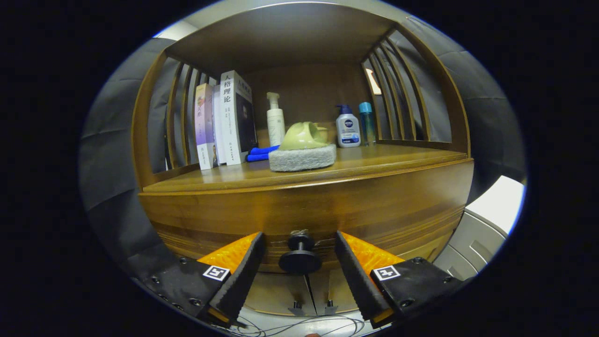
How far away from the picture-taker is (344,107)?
0.37 m

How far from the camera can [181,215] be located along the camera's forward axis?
0.492 ft

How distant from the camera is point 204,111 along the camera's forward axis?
262 millimetres

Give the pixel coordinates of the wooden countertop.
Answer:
(398, 159)

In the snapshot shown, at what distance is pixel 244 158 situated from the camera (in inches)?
13.20

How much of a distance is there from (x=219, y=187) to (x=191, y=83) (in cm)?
39.9

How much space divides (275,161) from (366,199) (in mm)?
102

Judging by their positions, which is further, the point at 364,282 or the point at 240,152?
the point at 240,152

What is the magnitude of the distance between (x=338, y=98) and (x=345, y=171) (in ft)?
1.39

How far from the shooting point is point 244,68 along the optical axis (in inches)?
14.58

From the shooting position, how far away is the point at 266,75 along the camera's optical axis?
413 mm

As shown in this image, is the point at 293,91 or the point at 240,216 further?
the point at 293,91

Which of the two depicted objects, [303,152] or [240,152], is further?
[240,152]

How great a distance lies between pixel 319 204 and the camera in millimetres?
140

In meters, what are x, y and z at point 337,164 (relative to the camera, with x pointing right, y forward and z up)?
(0.040, 0.171, 0.014)

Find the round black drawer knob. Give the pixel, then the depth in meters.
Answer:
(300, 255), 0.108 meters

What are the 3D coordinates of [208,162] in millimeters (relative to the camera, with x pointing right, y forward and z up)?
(-208, 291, 32)

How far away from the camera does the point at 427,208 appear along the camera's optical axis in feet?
0.47

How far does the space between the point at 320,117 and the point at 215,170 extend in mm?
360

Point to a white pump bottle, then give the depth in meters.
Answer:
[275,119], 0.360 meters
